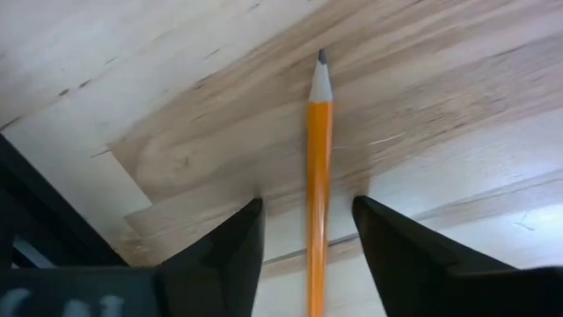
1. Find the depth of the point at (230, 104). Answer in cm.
9.4 centimetres.
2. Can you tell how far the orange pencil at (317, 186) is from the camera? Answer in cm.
Depth: 10.2 centimetres.
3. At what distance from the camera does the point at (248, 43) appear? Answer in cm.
Maybe 8.4 centimetres.
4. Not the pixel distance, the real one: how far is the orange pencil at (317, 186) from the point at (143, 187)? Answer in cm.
The distance is about 6.8 centimetres.
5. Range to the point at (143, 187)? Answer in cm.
Approximately 11.2 centimetres.
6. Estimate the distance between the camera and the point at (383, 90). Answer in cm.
The point at (383, 90) sits about 9.0 centimetres away.
